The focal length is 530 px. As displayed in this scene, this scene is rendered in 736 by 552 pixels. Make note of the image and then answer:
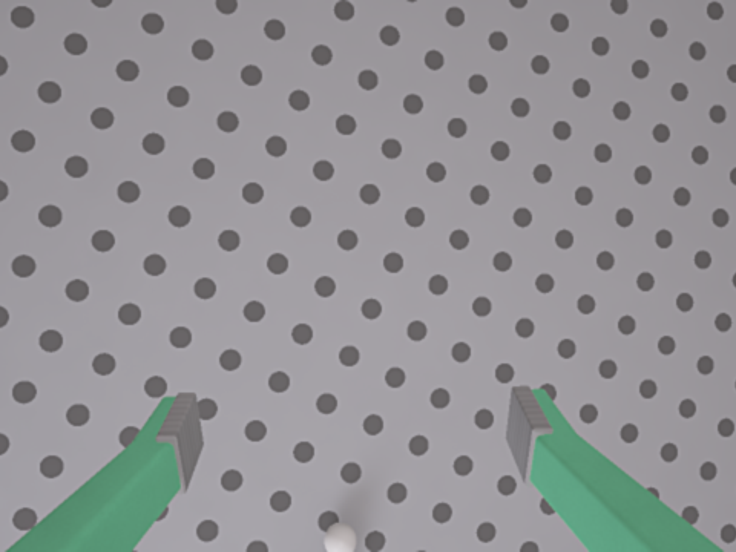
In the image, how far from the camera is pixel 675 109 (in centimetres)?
40.4

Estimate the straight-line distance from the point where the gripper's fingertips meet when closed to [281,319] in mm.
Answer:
201

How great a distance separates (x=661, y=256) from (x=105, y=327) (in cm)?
39.4

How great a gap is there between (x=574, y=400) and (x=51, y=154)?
1.285 ft

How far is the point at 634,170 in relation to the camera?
0.398m

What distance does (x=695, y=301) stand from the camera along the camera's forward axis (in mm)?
403

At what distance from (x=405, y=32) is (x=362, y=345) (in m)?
0.220

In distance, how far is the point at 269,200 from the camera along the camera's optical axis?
355 millimetres

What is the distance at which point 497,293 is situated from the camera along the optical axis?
379mm

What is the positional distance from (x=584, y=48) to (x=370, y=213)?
0.202 metres

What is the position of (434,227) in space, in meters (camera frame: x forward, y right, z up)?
(0.373, 0.046, 0.034)

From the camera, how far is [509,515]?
1.239 ft

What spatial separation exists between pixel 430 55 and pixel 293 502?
320mm

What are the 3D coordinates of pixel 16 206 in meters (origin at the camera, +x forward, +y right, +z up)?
(0.330, -0.222, 0.044)

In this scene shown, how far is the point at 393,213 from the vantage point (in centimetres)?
36.8

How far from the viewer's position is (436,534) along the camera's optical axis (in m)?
0.369

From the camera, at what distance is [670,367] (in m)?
0.399

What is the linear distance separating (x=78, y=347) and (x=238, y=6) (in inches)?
9.69

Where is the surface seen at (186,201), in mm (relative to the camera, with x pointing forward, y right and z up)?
(346, -119, 49)
